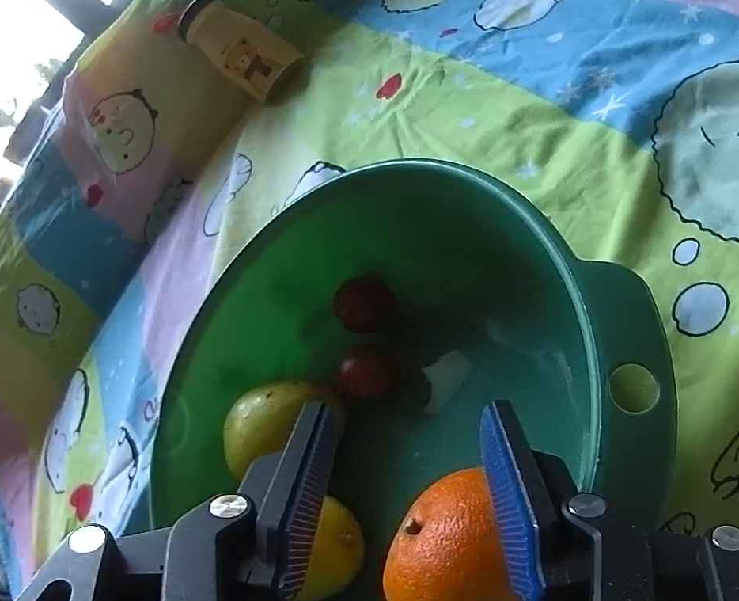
Measured from the camera, the green bowl located at (612, 302) is 0.106 m away.
Seen from the camera, point (180, 335) lies at a depth of 0.390 m.
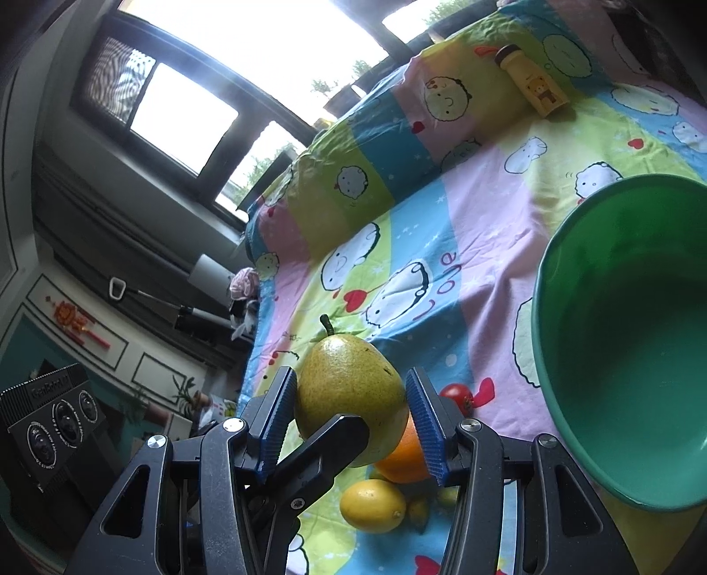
Measured from the camera, point (393, 257) is 0.424 m away.
Seen from the camera, the sheet located at (464, 248) lies at a depth of 0.305 m.
